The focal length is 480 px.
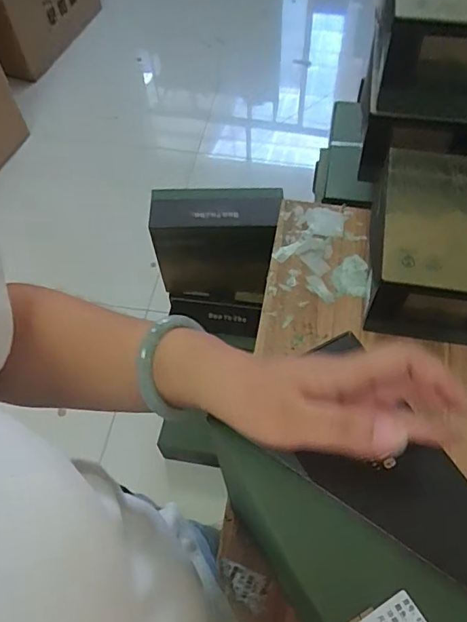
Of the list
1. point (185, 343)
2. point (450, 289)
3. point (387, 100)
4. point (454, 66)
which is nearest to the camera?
point (185, 343)

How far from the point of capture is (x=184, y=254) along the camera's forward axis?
1.278 m

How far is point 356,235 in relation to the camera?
85.7cm

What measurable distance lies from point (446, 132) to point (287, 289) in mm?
350

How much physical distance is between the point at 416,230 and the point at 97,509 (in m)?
0.604

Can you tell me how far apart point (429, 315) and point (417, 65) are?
0.357 m

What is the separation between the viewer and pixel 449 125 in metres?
0.791

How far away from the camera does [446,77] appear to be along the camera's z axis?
740mm

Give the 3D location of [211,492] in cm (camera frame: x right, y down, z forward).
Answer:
(-6.2, 51.8, 130.9)

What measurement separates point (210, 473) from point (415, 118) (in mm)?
994

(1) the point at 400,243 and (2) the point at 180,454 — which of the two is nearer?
(1) the point at 400,243

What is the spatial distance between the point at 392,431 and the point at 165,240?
1.071m

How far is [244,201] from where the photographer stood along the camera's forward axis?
1243 mm

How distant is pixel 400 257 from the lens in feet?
2.160

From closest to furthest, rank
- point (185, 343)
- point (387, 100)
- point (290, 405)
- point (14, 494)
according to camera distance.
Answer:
point (14, 494)
point (290, 405)
point (185, 343)
point (387, 100)

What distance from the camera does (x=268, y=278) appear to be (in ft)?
2.696

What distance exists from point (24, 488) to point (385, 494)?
0.734 feet

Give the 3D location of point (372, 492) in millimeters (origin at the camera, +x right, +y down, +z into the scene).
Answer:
(95, 123, 308)

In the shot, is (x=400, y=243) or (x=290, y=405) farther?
(x=400, y=243)

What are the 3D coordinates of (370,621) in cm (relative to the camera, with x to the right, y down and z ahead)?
(8.1, 18.4, 25.7)

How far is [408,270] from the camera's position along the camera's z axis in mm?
648

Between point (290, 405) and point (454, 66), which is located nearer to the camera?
point (290, 405)

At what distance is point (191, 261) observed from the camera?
4.237 ft
